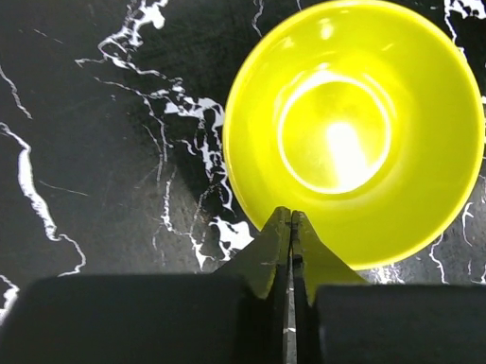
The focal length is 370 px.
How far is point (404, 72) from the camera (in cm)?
17.3
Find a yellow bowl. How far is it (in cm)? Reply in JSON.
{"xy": [355, 126], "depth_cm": 19.4}
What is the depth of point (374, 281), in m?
0.078
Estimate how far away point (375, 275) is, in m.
0.083
